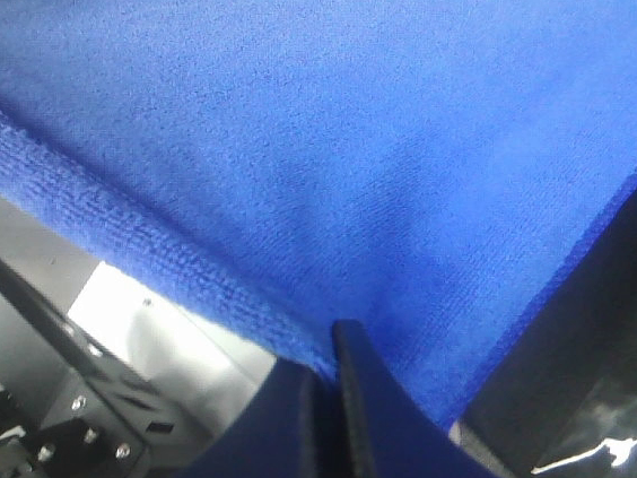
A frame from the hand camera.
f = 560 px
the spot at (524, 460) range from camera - 35.6 centimetres
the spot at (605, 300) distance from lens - 34.2 centimetres
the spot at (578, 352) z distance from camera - 34.6 centimetres
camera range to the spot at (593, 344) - 34.4 centimetres
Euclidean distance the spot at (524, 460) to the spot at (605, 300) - 11.1 centimetres
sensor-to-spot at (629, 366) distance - 33.7 centimetres
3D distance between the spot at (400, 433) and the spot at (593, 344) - 31.0 centimetres
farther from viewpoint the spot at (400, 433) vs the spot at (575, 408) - the spot at (575, 408)
